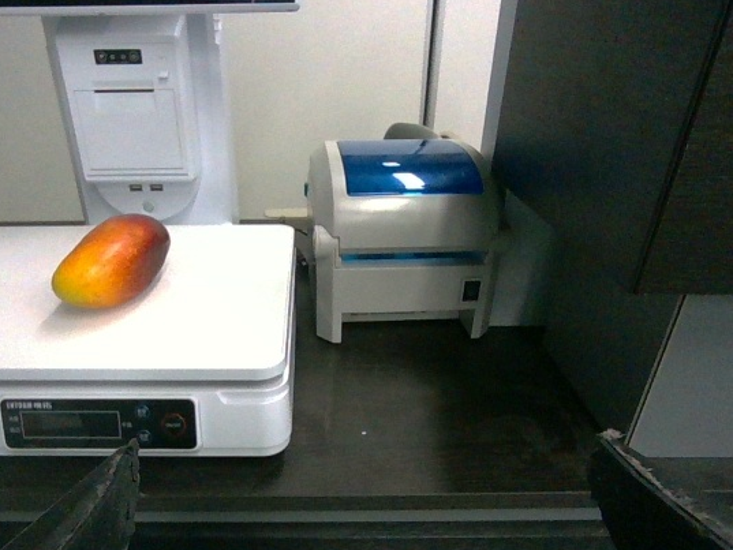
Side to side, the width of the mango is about 0.06 meters.
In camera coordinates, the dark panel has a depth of 0.30 meters.
